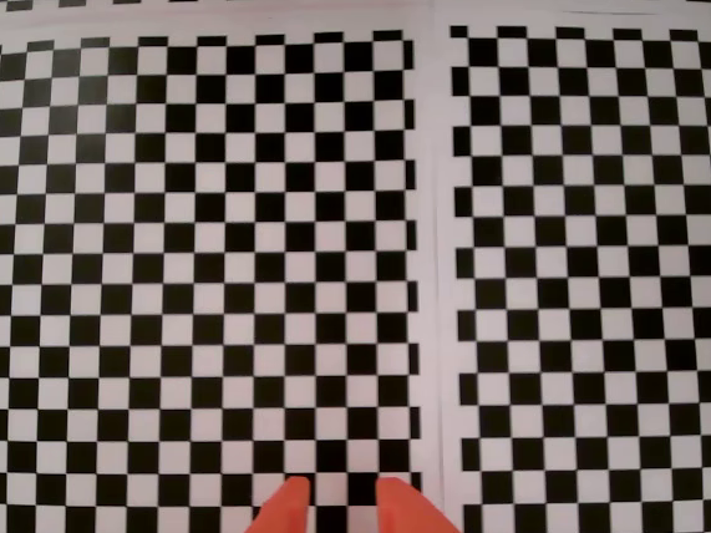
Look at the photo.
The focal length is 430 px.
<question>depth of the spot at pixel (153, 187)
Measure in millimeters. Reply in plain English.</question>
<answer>The spot at pixel (153, 187) has a depth from the camera of 103 mm.</answer>
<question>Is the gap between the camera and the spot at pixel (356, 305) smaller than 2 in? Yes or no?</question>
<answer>No</answer>
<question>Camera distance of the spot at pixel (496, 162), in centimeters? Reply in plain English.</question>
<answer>The spot at pixel (496, 162) has a depth from the camera of 10.3 cm.</answer>
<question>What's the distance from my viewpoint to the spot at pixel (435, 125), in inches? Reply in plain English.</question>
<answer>Relative to the camera, the spot at pixel (435, 125) sits at a depth of 4.1 in.</answer>
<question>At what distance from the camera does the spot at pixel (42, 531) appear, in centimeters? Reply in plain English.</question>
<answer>In this image, the depth of the spot at pixel (42, 531) is roughly 9.9 cm.</answer>
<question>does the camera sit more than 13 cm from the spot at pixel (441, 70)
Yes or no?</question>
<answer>No</answer>
